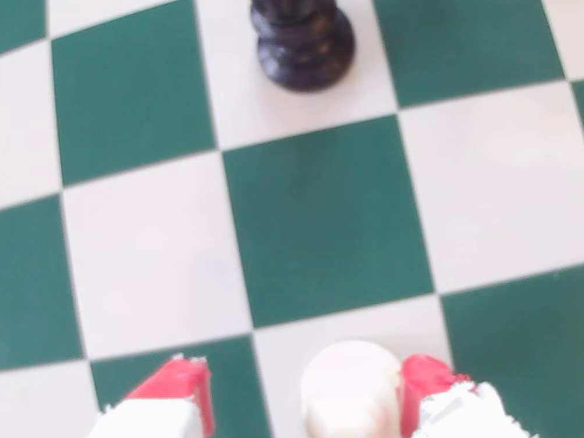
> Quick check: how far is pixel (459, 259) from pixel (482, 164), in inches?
Roughly 0.8 inches
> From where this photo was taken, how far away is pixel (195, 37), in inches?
Roughly 5.8 inches
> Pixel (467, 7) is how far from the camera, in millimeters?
Roughly 139 millimeters
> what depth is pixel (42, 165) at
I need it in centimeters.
Roughly 14.8 centimeters
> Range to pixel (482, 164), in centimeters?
Roughly 13.5 centimeters
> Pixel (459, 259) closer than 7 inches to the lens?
Yes
